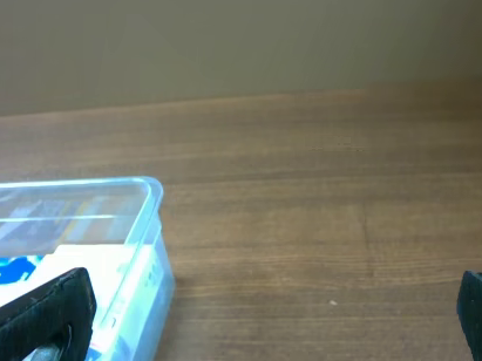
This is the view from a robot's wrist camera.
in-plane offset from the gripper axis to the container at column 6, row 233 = left: 0.232 m, then down: 0.122 m
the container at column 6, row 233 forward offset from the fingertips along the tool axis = 0.180 m
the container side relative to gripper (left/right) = left
